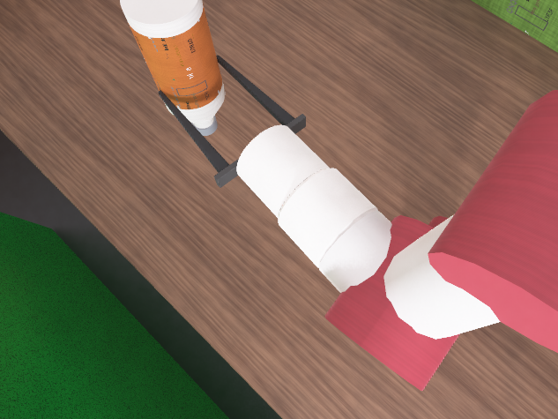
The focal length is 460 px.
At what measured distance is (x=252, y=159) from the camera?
16.12 inches

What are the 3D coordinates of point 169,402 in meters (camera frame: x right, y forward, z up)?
(-0.273, 1.167, -0.486)

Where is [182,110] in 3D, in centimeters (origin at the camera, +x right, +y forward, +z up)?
(-10.3, 49.6, 10.6)

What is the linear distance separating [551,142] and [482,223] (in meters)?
0.050

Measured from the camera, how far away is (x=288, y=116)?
0.452 m

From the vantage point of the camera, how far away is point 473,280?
22.5 centimetres

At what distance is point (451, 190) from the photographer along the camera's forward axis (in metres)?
0.713

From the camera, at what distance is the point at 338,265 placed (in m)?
0.365

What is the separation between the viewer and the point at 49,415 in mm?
800

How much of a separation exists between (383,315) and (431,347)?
0.042 m

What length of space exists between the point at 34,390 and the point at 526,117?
891mm

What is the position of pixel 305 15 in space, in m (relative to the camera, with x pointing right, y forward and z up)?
(0.050, 0.848, 0.361)

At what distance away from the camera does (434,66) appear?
77.4cm

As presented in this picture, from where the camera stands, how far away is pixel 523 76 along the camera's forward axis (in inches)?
29.13

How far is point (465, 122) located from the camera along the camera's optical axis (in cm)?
73.8

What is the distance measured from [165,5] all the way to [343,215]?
0.235 meters

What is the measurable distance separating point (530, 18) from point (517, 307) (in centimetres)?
69.7
